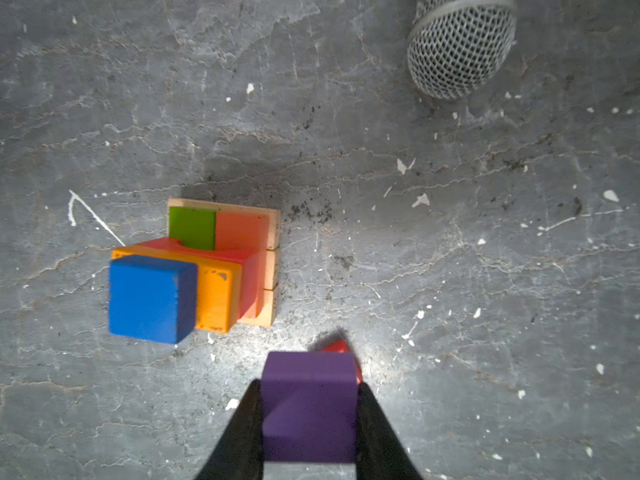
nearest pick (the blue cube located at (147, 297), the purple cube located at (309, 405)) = the purple cube
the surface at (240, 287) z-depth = 13 cm
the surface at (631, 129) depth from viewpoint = 16 cm
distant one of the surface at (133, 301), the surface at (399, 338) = the surface at (399, 338)
